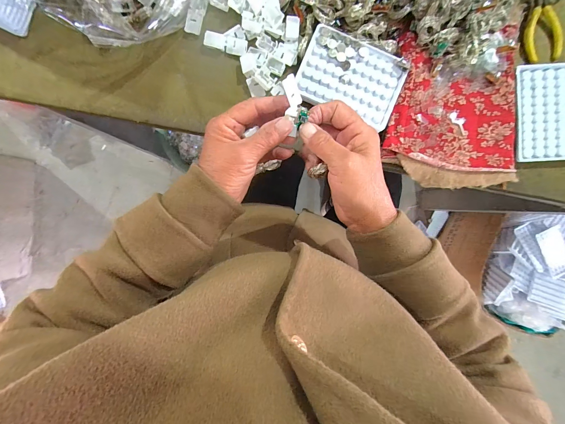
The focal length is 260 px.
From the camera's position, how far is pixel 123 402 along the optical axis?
0.458 ft

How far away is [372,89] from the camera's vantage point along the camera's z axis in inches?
13.43

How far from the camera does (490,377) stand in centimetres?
23.2

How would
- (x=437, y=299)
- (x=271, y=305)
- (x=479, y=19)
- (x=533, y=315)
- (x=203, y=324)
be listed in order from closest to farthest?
1. (x=203, y=324)
2. (x=271, y=305)
3. (x=437, y=299)
4. (x=479, y=19)
5. (x=533, y=315)

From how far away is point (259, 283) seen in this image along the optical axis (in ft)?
0.67

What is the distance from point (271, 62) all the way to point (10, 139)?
49.46 inches

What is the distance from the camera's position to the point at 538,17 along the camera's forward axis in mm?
357

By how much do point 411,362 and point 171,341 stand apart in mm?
151

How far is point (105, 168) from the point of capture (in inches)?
39.15

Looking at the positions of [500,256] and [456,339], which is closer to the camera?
[456,339]

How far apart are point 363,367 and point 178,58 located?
0.40 metres

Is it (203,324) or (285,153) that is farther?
(285,153)

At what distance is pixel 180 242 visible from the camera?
0.24 m

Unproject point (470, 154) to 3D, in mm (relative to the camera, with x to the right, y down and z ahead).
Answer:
(251, -77, 353)

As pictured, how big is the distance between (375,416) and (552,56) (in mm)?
522

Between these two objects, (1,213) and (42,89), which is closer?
(42,89)

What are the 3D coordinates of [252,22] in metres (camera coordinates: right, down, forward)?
(-0.037, -0.237, 0.332)

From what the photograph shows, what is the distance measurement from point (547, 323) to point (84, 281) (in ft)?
3.60

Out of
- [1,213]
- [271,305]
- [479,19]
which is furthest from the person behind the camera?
[1,213]

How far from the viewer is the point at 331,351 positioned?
0.18 metres

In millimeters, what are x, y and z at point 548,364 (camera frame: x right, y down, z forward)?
(1134, 649, 1127)

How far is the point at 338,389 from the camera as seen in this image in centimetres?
12.7

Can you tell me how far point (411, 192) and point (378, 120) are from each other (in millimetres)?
845
